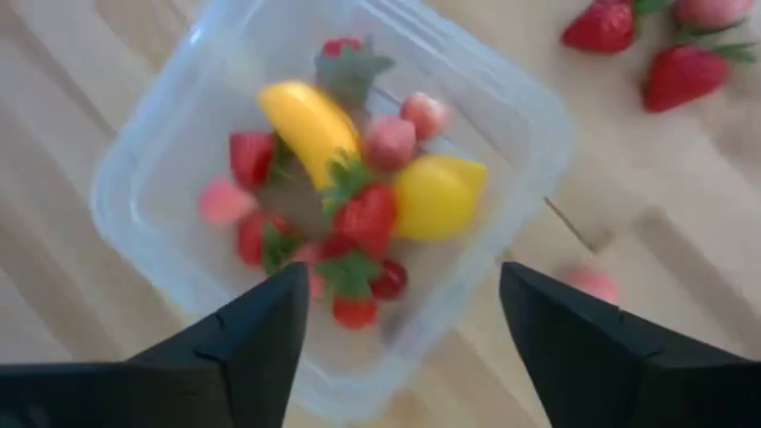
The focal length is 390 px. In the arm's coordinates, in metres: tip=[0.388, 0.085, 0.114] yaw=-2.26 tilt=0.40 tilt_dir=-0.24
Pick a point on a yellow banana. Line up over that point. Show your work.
Yellow banana: at (307, 126)
Spot straight below the gripper: (434, 245)
Error right in the picture ≈ -0.065 m
Error up in the picture ≈ 0.065 m
Picture right, in the arm's axes = (cos(yaw), sin(yaw)) = (cos(-2.26), sin(-2.26)) = (-0.636, -0.772)
Picture up, in the arm's axes = (-sin(yaw), cos(yaw)) = (0.772, -0.636)
Move = error right · picture right + error up · picture up = -0.065 · (-0.636, -0.772) + 0.065 · (0.772, -0.636) = (0.092, 0.009) m
New position = tip + move = (0.388, 0.085) + (0.092, 0.009) = (0.480, 0.094) m
Distance to move = √(0.092² + 0.009²) = 0.092 m
Lined up before moving (within 0.02 m)? 0.092 ≥ 0.02, so no
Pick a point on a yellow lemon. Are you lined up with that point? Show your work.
Yellow lemon: at (436, 199)
Spot straight below the gripper: (434, 245)
Error right in the picture ≈ 0.002 m
Error up in the picture ≈ 0.025 m
Picture right, in the arm's axes = (cos(yaw), sin(yaw)) = (cos(-2.26), sin(-2.26)) = (-0.636, -0.772)
Picture up, in the arm's axes = (-sin(yaw), cos(yaw)) = (0.772, -0.636)
Move = error right · picture right + error up · picture up = 0.002 · (-0.636, -0.772) + 0.025 · (0.772, -0.636) = (0.018, -0.017) m
New position = tip + move = (0.388, 0.085) + (0.018, -0.017) = (0.406, 0.068) m
Distance to move = √(0.018² + (-0.017)²) = 0.025 m
Lined up (within 0.02 m)? 0.025 ≥ 0.02, so no
